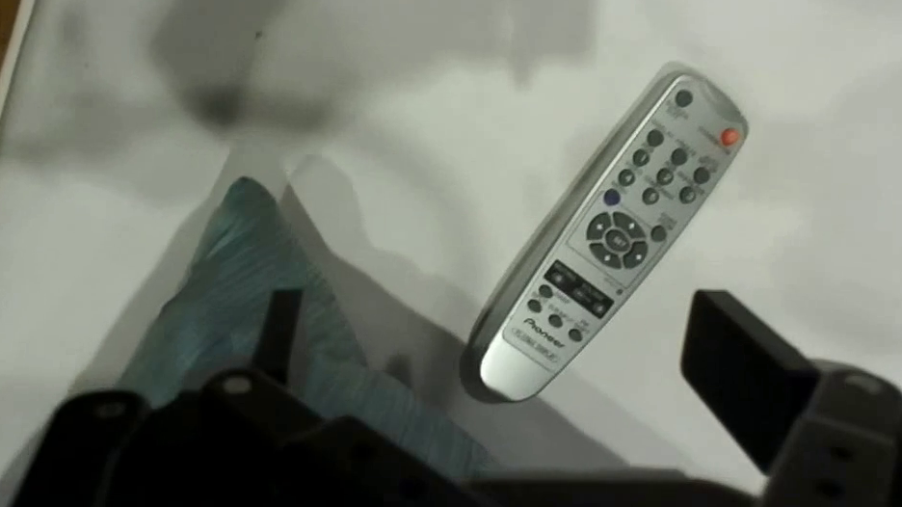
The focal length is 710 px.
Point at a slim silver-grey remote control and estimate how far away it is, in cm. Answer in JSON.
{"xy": [646, 182], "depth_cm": 30.8}
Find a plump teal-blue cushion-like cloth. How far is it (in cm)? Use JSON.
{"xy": [252, 261], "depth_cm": 25.7}
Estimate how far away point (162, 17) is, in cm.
28.9
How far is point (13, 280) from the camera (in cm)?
31.3
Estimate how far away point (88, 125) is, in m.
0.298
